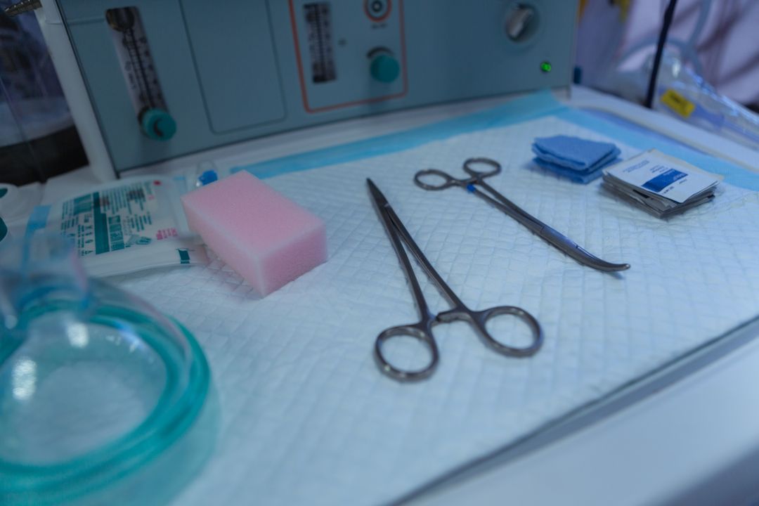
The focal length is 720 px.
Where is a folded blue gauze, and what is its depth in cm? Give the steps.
Position in the image: (575, 152)
Edges: (532, 148), (616, 156)
Span in pixels = √((616 - 532)² + (156 - 148)²) = 84 px
Actual span ≈ 5.0 cm
Depth = focal length × actual span / span in pixels = 720 × 5.0 / 84 = 42.9 cm
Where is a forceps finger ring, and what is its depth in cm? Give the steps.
Position in the image: (436, 173)
Edges: (414, 177), (459, 182)
Span in pixels = √((459 - 414)² + (182 - 177)²) = 45 px
Actual span ≈ 2.7 cm
Depth = focal length × actual span / span in pixels = 720 × 2.7 / 45 = 43.2 cm
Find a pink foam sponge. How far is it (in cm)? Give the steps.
Position in the image: (256, 230)
Edges: (187, 193), (317, 265)
Span in pixels = √((317 - 187)² + (265 - 193)²) = 149 px
Actual span ≈ 7.3 cm
Depth = focal length × actual span / span in pixels = 720 × 7.3 / 149 = 35.3 cm
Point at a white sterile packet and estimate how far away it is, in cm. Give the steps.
Position in the image: (125, 226)
Edges: (29, 221), (199, 238)
Span in pixels = √((199 - 29)² + (238 - 221)²) = 171 px
Actual span ≈ 9.5 cm
Depth = focal length × actual span / span in pixels = 720 × 9.5 / 171 = 40.0 cm
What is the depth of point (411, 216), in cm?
39.8
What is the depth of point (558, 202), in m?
0.403
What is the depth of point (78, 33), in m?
0.402
